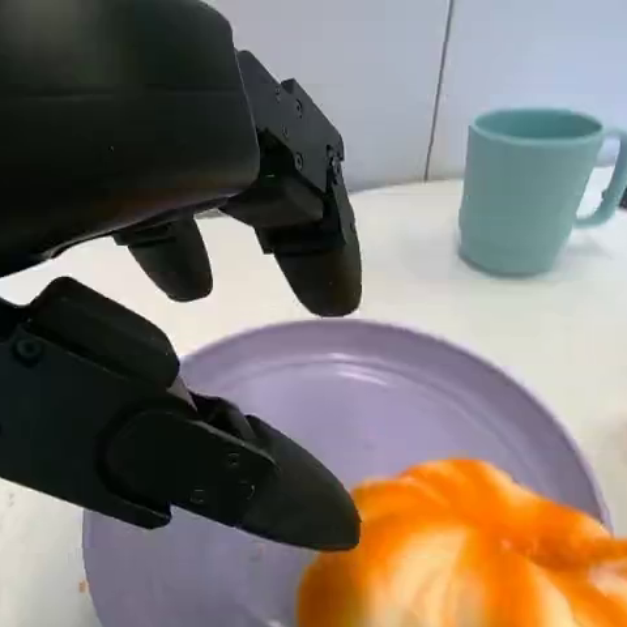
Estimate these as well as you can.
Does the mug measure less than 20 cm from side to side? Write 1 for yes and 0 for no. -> 1
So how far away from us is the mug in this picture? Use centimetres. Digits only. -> 32.7
